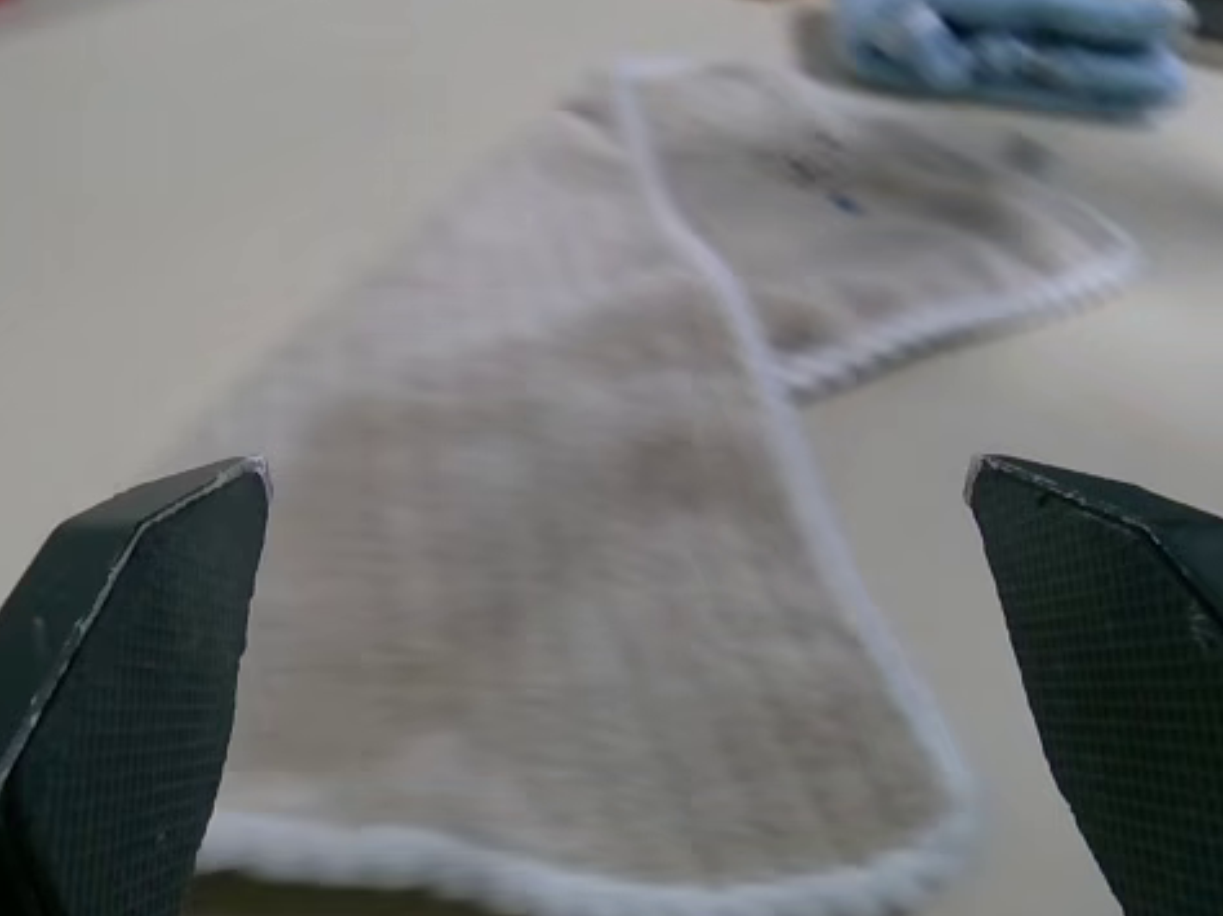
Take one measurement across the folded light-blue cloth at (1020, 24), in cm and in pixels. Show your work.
Real size ≈ 16.0 cm
Edges: (832, 1), (1180, 44)
Apparent size = √((1180 − 832)² + (44 − 1)²) = 351 px
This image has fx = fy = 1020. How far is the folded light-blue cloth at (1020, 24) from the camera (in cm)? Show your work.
Depth = focal length × real size / apparent size = 1020 × 16.0 / 351 = 46.5 cm
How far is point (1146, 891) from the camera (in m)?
0.07
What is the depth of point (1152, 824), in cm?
7.3
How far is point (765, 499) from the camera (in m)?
0.23
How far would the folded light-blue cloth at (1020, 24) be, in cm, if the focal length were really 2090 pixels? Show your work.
Depth = focal length × real size / apparent size = 2090 × 16.0 / 351 = 95.3 cm
